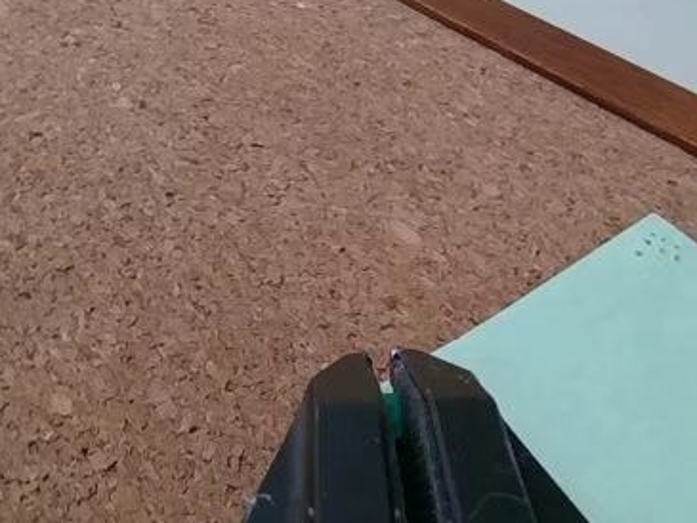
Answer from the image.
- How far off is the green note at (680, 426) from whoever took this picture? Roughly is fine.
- roughly 11cm
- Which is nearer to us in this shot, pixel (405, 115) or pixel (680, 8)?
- pixel (405, 115)
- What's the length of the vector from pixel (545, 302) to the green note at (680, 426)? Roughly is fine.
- roughly 3cm
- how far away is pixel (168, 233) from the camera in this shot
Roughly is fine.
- roughly 13cm
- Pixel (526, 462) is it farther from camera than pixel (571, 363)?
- no
